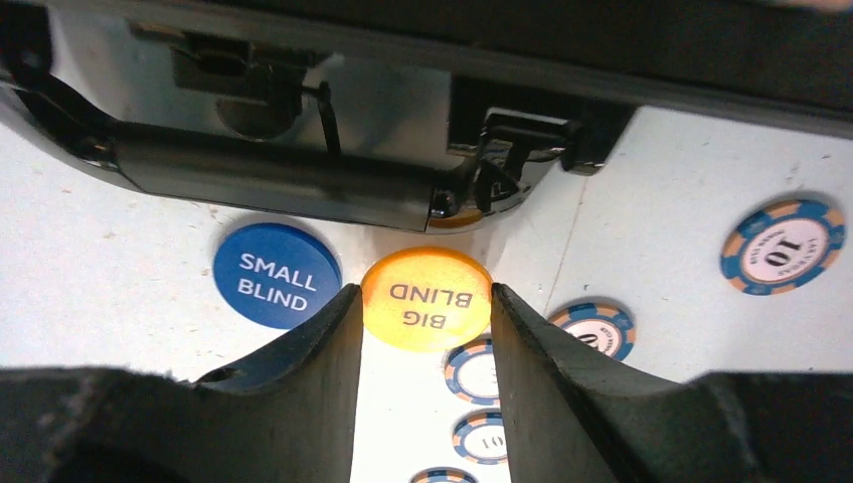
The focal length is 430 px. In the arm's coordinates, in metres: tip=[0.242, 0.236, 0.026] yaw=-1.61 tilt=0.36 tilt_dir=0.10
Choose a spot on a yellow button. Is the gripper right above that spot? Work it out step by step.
Yellow button: at (428, 284)
Spot straight below the gripper: (428, 293)
Error right in the picture ≈ 0.000 m
Error up in the picture ≈ 0.006 m
Picture right, in the arm's axes = (cos(yaw), sin(yaw)) = (cos(-1.61), sin(-1.61)) = (-0.039, -0.999)
Picture up, in the arm's axes = (-sin(yaw), cos(yaw)) = (0.999, -0.039)
Move = error right · picture right + error up · picture up = 0.000 · (-0.039, -0.999) + 0.006 · (0.999, -0.039) = (0.006, 0.000) m
New position = tip + move = (0.242, 0.236) + (0.006, 0.000) = (0.248, 0.236) m
Length of the move = √(0.006² + 0.000²) = 0.006 m
Lined up (within 0.02 m)? 0.006 < 0.02, so yes
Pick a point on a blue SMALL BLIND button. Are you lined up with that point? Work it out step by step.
Blue SMALL BLIND button: at (277, 271)
Spot straight below the gripper: (428, 293)
Error right in the picture ≈ -0.059 m
Error up in the picture ≈ -0.002 m
Picture right, in the arm's axes = (cos(yaw), sin(yaw)) = (cos(-1.61), sin(-1.61)) = (-0.039, -0.999)
Picture up, in the arm's axes = (-sin(yaw), cos(yaw)) = (0.999, -0.039)
Move = error right · picture right + error up · picture up = -0.059 · (-0.039, -0.999) + (-0.002) · (0.999, -0.039) = (0.000, 0.059) m
New position = tip + move = (0.242, 0.236) + (0.000, 0.059) = (0.242, 0.295) m
Length of the move = √(0.000² + 0.059²) = 0.059 m
Lined up (within 0.02 m)? 0.059 ≥ 0.02, so no
